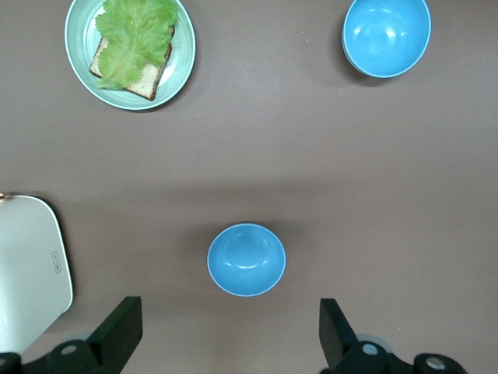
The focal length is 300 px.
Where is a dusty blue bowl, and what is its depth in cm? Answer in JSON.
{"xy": [246, 259], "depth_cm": 56.1}
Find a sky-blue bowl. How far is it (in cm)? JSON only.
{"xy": [387, 35], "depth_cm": 49.0}
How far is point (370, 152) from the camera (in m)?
0.536
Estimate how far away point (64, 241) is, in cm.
55.2
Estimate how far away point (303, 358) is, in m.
0.622
